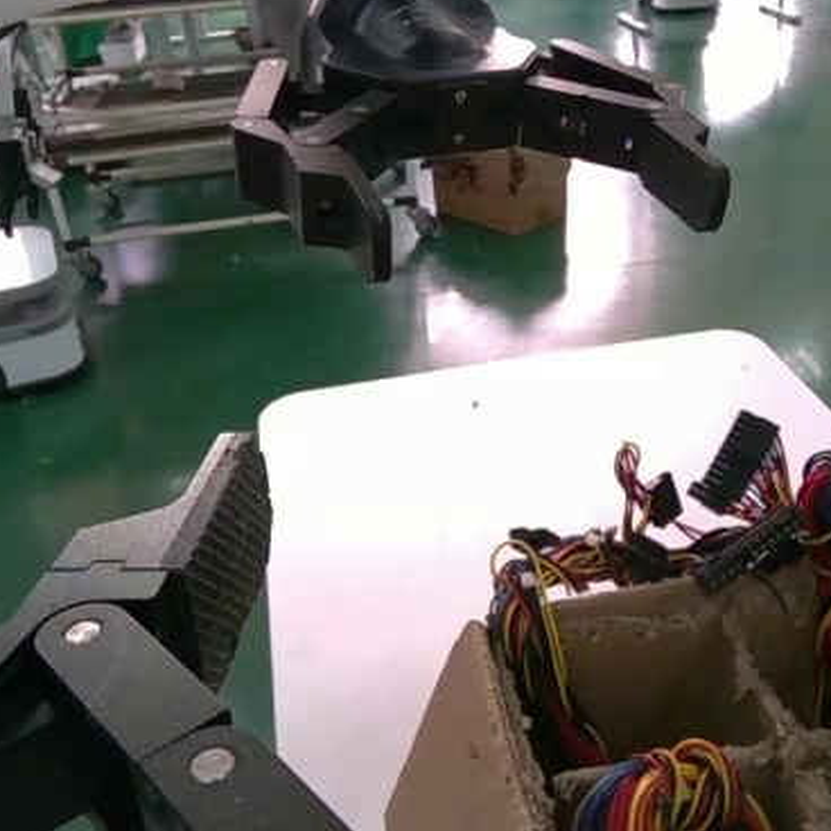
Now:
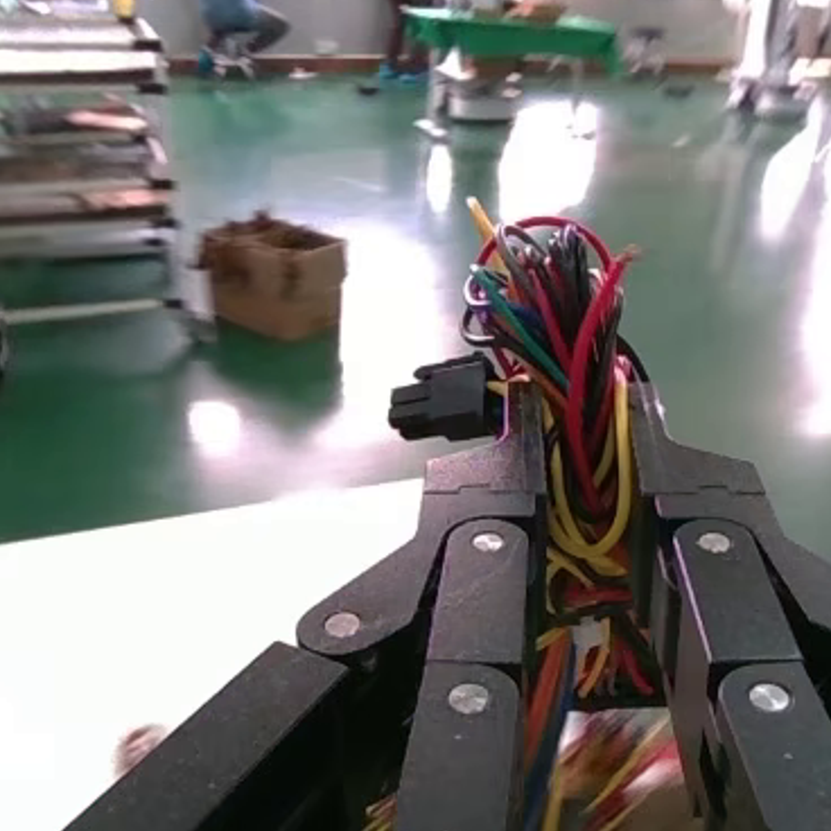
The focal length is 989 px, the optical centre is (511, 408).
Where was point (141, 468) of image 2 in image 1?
[391, 351]
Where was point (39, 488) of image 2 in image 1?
[300, 371]
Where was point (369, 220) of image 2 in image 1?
hidden
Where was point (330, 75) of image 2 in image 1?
out of view
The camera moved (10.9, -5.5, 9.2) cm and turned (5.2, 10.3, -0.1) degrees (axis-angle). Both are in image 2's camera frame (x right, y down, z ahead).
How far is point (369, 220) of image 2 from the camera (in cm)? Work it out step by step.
In image 1: hidden, so can't triangulate
Depth: about 379.4 cm
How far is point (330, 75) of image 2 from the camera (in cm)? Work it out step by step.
In image 1: out of view, so can't triangulate
Depth: about 624.7 cm
